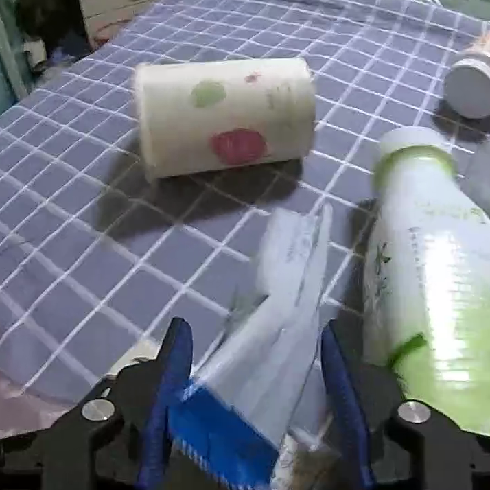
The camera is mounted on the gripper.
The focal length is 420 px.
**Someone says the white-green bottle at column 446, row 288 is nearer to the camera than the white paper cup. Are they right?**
Yes.

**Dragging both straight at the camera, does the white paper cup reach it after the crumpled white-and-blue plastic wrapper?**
Yes.

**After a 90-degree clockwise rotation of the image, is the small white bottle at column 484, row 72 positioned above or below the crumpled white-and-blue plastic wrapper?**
Below.

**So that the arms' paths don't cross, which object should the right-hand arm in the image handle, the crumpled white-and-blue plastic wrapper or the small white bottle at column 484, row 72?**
The small white bottle.

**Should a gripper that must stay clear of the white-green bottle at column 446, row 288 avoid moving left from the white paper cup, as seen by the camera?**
No.

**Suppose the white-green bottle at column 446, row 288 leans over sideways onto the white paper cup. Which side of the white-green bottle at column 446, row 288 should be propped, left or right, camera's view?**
Left.

